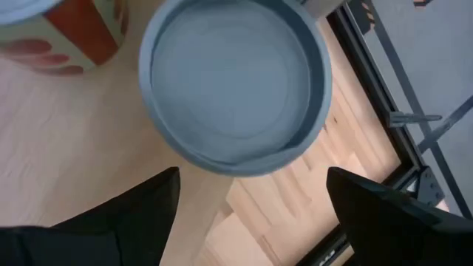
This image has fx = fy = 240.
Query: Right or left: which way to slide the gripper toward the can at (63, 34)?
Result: Going by the photo, left.
